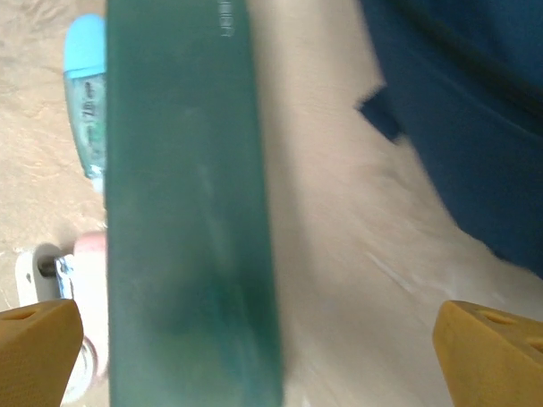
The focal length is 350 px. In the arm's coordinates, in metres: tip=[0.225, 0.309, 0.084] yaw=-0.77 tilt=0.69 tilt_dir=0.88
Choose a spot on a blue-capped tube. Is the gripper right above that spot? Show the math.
Blue-capped tube: pixel (87, 112)
Spot straight below the gripper: (266, 300)
Error right in the picture ~ -0.086 m
Error up in the picture ~ 0.085 m
Picture right, in the arm's axes = (cos(yaw), sin(yaw)) = (cos(-0.77), sin(-0.77)) = (0.718, -0.696)
Picture up, in the arm's axes = (-sin(yaw), cos(yaw)) = (0.696, 0.718)
Move = error right * picture right + error up * picture up = -0.086 * (0.718, -0.696) + 0.085 * (0.696, 0.718) = (-0.003, 0.121) m
Goal = tip + move = (0.225, 0.309) + (-0.003, 0.121) = (0.222, 0.430) m
Distance to move = sqrt((-0.003)**2 + 0.121**2) = 0.121 m
Lined up (within 0.02 m)? 0.121 >= 0.02, so no
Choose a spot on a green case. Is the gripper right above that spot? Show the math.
Green case: pixel (194, 192)
Spot straight below the gripper: (266, 300)
Error right in the picture ~ -0.030 m
Error up in the picture ~ 0.044 m
Picture right, in the arm's axes = (cos(yaw), sin(yaw)) = (cos(-0.77), sin(-0.77)) = (0.718, -0.696)
Picture up, in the arm's axes = (-sin(yaw), cos(yaw)) = (0.696, 0.718)
Move = error right * picture right + error up * picture up = -0.030 * (0.718, -0.696) + 0.044 * (0.696, 0.718) = (0.009, 0.052) m
Goal = tip + move = (0.225, 0.309) + (0.009, 0.052) = (0.234, 0.361) m
Distance to move = sqrt(0.009**2 + 0.052**2) = 0.053 m
Lined up (within 0.02 m)? 0.053 >= 0.02, so no
